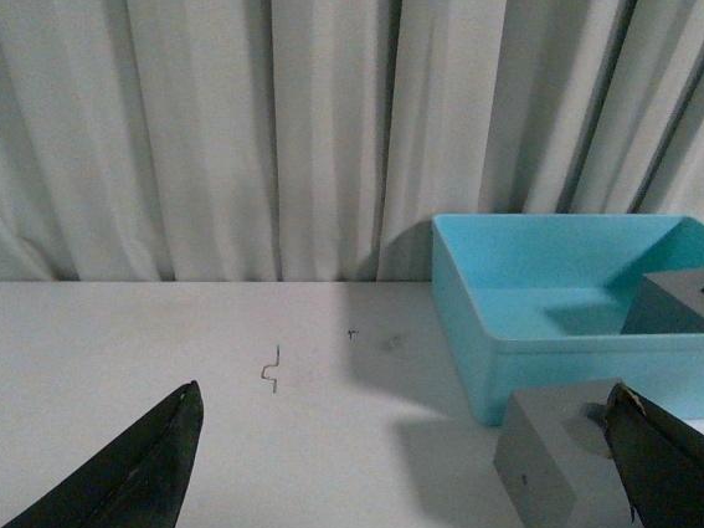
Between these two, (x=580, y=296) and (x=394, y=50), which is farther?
(x=580, y=296)

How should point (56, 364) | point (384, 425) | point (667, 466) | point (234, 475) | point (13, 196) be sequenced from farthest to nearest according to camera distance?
1. point (13, 196)
2. point (56, 364)
3. point (384, 425)
4. point (234, 475)
5. point (667, 466)

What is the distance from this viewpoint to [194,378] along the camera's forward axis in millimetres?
475

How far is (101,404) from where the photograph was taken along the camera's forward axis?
17.41 inches

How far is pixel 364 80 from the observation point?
0.503 meters

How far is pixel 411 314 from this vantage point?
0.572m

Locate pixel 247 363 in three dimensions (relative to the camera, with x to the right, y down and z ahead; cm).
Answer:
(-10.5, 10.0, 49.4)

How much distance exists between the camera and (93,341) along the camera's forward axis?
51.9 cm

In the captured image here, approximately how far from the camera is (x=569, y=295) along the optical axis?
613 millimetres

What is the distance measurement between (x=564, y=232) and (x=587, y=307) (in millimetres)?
94

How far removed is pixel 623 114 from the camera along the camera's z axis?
1.734 ft

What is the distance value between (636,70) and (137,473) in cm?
58.7

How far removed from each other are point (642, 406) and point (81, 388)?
1.613ft

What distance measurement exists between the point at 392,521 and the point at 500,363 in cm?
14.2

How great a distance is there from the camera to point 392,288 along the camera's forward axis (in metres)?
0.620

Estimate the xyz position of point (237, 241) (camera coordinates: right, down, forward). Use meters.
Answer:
(-0.137, -0.026, 0.594)

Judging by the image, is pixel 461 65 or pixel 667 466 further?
pixel 461 65

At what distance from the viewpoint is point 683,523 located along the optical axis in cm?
7.8

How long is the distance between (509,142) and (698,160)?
0.213 meters

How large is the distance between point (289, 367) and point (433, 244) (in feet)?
0.705

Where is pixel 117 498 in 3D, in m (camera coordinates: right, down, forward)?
(-0.033, 0.033, 0.068)

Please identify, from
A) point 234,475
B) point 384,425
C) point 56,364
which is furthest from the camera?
point 56,364

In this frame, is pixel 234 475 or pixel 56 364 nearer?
pixel 234 475
